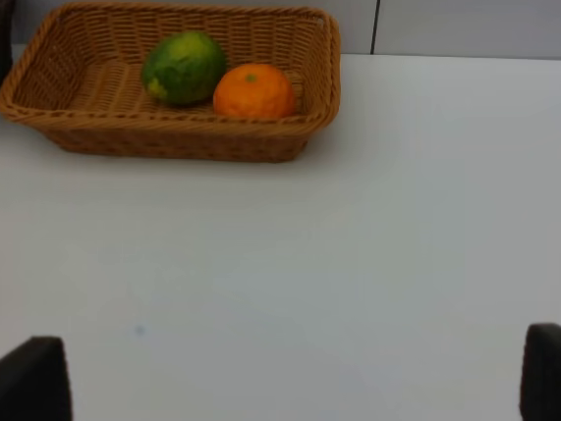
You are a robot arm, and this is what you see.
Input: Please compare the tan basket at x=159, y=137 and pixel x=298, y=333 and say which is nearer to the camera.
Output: pixel x=298, y=333
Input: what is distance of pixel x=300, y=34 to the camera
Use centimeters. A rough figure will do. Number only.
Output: 64
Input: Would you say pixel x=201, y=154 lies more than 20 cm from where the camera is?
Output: yes
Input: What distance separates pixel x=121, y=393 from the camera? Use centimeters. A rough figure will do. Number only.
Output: 40
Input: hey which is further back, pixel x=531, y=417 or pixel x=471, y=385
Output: pixel x=471, y=385
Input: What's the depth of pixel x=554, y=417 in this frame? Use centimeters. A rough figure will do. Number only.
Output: 11
